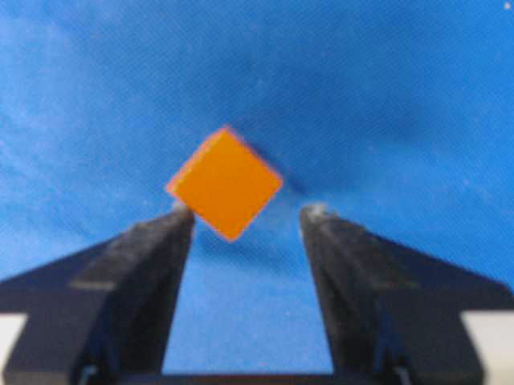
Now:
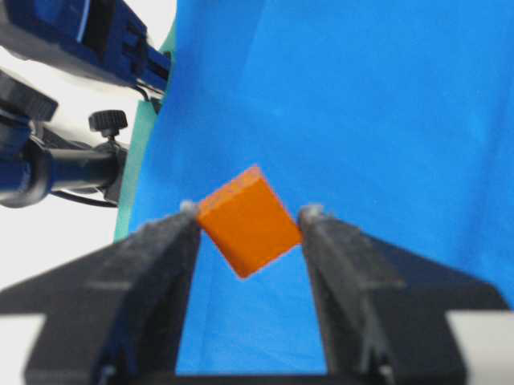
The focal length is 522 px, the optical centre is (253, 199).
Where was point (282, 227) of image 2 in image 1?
moved
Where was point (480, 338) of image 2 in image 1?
on the gripper
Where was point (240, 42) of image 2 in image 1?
out of view
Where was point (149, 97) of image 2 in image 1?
out of view
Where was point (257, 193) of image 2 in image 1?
moved
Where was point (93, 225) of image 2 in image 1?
out of view
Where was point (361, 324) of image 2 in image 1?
on the gripper
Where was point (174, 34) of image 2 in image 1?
out of view
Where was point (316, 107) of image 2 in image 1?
out of view
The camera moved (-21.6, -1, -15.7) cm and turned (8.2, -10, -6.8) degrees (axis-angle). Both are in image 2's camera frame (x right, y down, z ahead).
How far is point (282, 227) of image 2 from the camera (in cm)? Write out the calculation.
In image 1: it moved, so can't triangulate
Depth by eye ≈ 14.6 cm
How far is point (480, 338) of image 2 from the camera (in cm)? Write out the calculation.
In image 1: it moves with the camera, so can't triangulate
Depth by eye ≈ 7.8 cm
